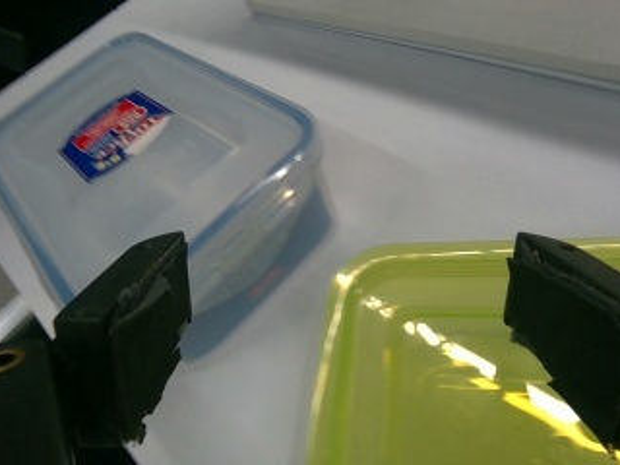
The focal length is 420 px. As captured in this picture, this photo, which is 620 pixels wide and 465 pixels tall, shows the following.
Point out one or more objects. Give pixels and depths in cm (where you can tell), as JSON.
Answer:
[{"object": "clear lidded box", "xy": [144, 183]}, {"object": "white table", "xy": [502, 154], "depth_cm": 22.3}, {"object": "yellow-green tray", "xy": [444, 357], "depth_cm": 17.5}]

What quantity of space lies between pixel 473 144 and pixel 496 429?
0.14m

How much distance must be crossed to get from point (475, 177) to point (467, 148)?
0.068 ft

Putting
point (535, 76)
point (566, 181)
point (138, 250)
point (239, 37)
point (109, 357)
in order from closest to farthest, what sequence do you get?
point (109, 357) → point (138, 250) → point (566, 181) → point (535, 76) → point (239, 37)

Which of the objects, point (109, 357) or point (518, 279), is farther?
point (518, 279)

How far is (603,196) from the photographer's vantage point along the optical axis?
0.640ft

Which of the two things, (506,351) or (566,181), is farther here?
(566,181)

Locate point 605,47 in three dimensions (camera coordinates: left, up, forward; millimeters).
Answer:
(-160, 100, 225)

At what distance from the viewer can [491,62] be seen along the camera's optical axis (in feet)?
0.85

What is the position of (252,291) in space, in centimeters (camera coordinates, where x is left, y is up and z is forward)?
(3.0, -3.1, 21.9)

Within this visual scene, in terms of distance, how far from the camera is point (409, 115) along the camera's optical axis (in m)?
0.26

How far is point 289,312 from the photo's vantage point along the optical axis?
0.680ft

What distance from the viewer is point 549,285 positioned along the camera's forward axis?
81 mm

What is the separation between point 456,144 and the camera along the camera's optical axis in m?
0.23

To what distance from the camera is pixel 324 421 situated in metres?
0.13

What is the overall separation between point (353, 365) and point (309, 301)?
0.227 feet

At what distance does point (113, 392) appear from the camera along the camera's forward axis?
65 mm

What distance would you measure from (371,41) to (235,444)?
0.28m
